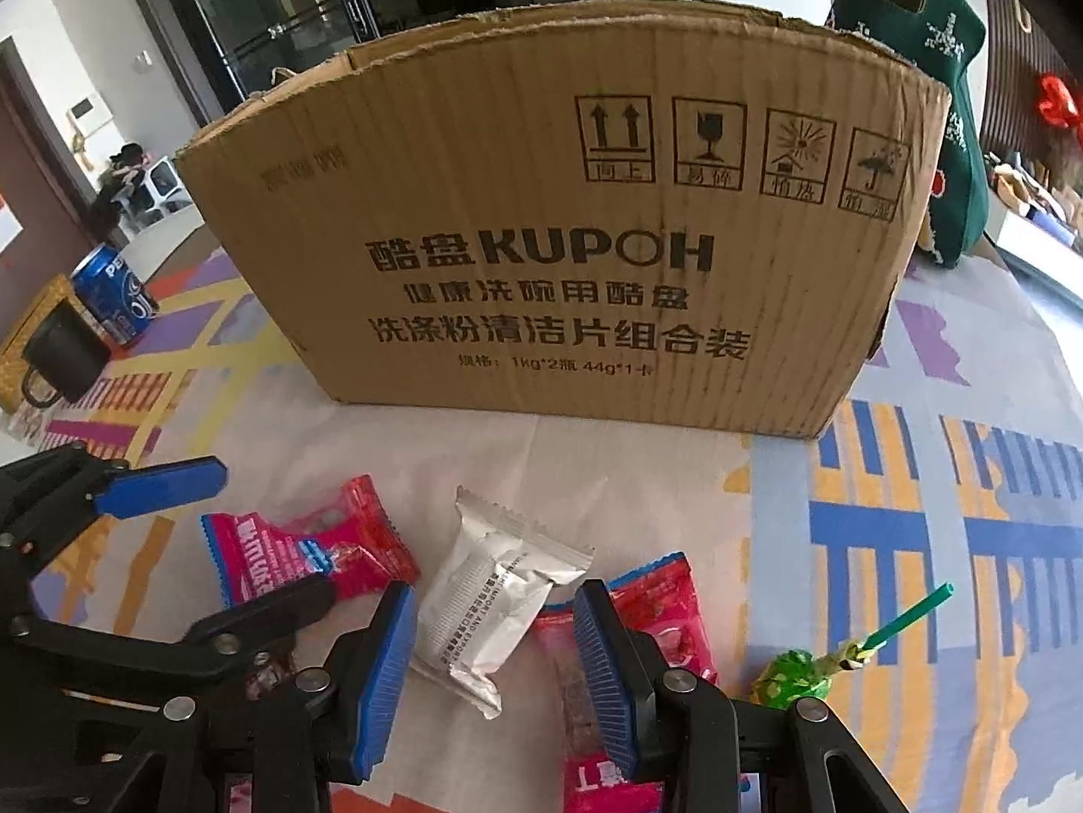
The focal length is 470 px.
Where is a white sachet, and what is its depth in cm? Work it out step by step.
Location: (489, 612)
Opposite edges: (440, 680), (528, 520)
Apparent size = √((528 - 440)² + (680 - 520)²) = 183 px
Physical size ≈ 5.6 cm
Distance from the camera = focal length × physical size / apparent size = 470 × 5.6 / 183 = 14.4 cm
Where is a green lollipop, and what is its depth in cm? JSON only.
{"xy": [806, 672], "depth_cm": 10.0}
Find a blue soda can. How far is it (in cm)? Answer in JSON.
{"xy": [115, 302], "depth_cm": 32.5}
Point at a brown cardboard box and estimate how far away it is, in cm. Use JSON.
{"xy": [564, 249], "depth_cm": 11.6}
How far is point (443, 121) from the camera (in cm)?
8.8
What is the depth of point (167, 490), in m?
0.148
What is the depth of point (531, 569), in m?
0.135
